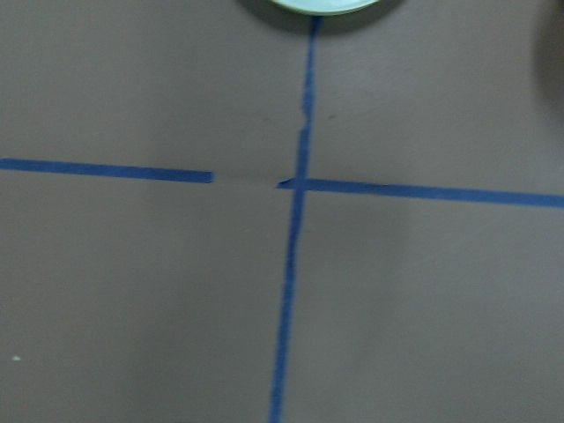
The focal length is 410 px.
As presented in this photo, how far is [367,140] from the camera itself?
1.099 feet

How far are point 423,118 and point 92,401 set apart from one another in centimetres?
35.5

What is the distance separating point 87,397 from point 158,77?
0.27 metres

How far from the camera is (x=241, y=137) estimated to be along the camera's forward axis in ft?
1.11

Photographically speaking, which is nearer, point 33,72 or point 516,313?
point 516,313

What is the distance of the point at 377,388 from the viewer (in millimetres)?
320

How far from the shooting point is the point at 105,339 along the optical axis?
33.2cm

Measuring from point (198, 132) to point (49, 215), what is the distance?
143 millimetres

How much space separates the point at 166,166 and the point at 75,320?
0.482ft

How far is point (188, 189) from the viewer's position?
338 mm

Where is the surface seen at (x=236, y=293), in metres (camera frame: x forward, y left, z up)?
(0.330, 0.038, -0.067)

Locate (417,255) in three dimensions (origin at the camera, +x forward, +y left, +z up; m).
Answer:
(0.327, -0.108, -0.036)

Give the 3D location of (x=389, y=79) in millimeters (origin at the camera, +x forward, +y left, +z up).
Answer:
(338, -89, 108)

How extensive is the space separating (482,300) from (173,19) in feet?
1.13

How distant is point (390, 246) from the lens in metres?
0.33

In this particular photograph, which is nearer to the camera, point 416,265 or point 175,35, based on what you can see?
point 416,265

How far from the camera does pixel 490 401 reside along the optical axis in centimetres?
31.7

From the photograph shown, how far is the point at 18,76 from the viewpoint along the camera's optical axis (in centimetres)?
35.0

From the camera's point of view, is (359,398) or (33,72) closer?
(359,398)

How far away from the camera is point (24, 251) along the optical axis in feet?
1.11

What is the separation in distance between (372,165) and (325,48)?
106 mm
